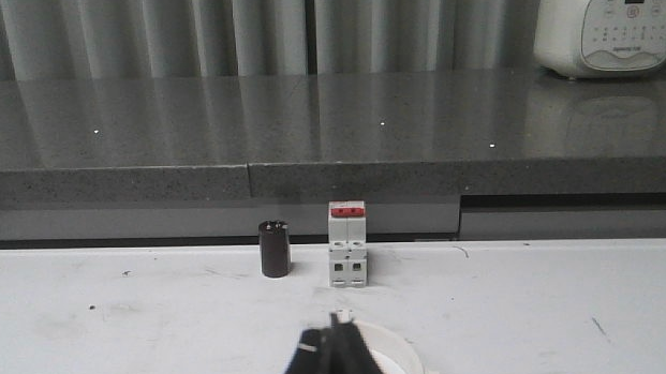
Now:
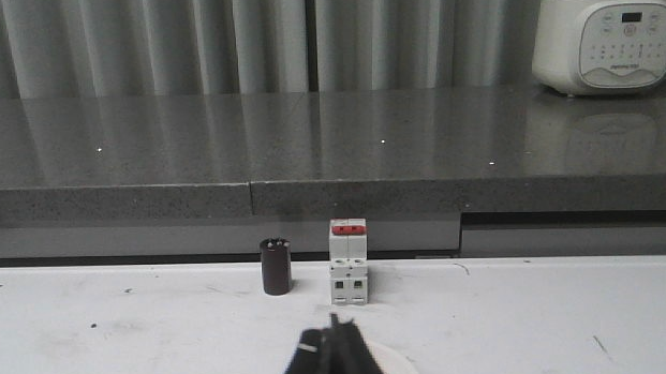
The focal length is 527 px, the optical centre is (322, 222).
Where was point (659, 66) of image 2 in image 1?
[661, 49]
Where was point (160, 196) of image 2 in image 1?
[157, 178]
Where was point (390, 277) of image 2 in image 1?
[389, 259]
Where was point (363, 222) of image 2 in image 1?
[362, 204]
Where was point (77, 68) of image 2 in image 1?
[73, 49]
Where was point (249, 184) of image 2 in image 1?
[247, 166]
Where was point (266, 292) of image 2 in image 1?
[265, 274]
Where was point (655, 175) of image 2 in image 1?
[657, 157]
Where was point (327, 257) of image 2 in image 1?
[326, 240]
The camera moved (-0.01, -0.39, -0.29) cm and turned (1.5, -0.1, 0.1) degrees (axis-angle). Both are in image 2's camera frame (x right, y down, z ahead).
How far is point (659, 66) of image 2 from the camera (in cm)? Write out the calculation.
Same point in image 1: (661, 49)
Lens distortion: small
Corrected for the turn = (661, 49) rotated by (-1.5, 0.1, -0.1) degrees = (659, 63)
Shift in y = 63 − 66 = -3 px, too small to triangulate
Depth by eye ≈ 85.8 cm
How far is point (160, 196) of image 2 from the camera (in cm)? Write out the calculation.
Same point in image 1: (157, 178)
Lens distortion: small
Corrected for the turn = (157, 178) rotated by (-1.5, 0.1, -0.1) degrees = (158, 192)
Shift in y = 192 − 196 = -4 px, too small to triangulate
Depth by eye ≈ 57.1 cm
